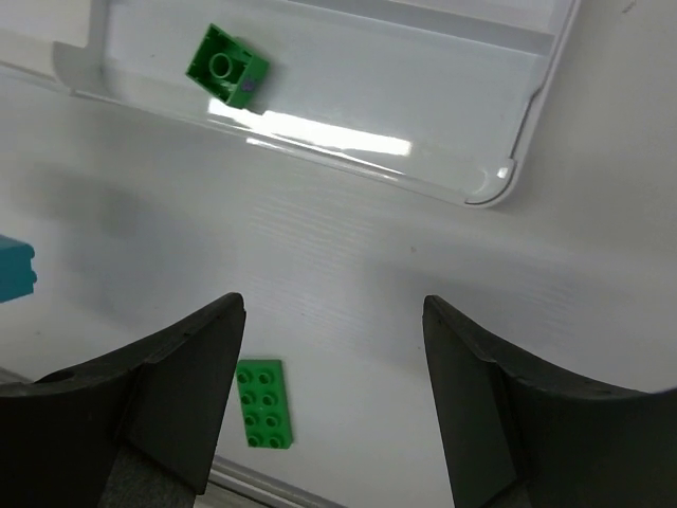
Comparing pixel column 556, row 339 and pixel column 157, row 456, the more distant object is pixel column 556, row 339.
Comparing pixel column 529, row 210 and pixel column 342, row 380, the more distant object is pixel column 342, row 380.
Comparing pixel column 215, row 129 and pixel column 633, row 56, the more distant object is pixel column 215, row 129.
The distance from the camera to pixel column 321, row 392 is 11.1 inches.
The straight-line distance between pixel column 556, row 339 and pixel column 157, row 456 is 8.7 inches.
